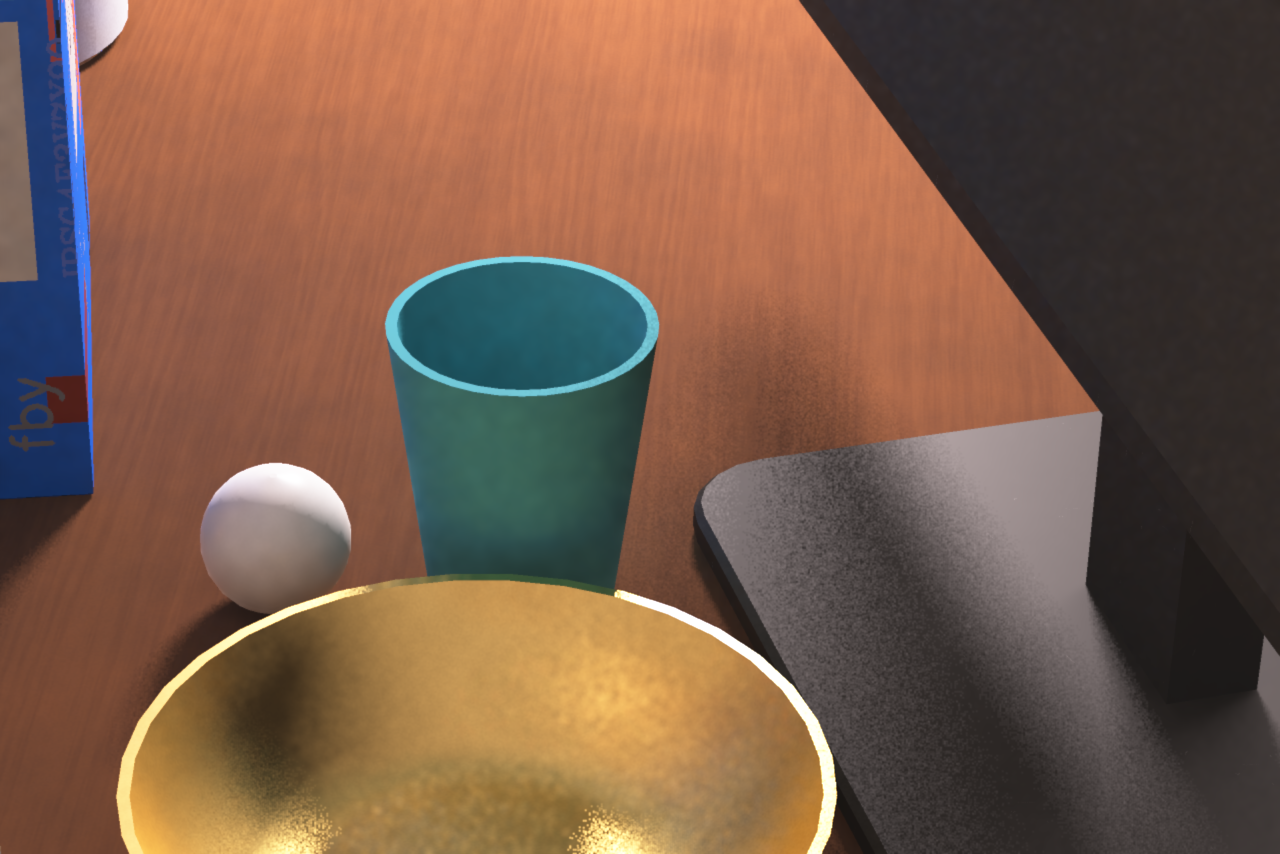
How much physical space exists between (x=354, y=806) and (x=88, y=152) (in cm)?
36.1

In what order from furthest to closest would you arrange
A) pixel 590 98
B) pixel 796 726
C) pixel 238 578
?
pixel 590 98
pixel 238 578
pixel 796 726

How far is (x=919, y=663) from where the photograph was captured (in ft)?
3.141

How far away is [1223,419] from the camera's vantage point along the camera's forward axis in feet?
2.820

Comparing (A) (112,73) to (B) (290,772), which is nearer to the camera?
(B) (290,772)

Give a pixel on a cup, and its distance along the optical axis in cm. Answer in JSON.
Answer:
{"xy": [522, 447], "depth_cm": 93.6}

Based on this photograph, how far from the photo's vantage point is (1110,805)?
2.982 feet

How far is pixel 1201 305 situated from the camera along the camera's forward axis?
0.863m

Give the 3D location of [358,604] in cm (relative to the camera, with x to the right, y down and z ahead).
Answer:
(-7.1, 4.5, 93.6)

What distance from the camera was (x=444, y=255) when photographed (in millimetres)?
1152

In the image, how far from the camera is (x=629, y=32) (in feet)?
4.219

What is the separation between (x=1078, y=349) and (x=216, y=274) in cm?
31.1

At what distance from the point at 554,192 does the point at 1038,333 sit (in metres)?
0.169

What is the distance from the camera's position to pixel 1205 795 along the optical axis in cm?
91.3

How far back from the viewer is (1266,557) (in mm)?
846

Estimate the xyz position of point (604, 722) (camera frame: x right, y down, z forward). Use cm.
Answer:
(-0.9, 7.4, 93.0)

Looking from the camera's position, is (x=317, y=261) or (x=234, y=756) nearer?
(x=234, y=756)

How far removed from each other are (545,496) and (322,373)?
164mm
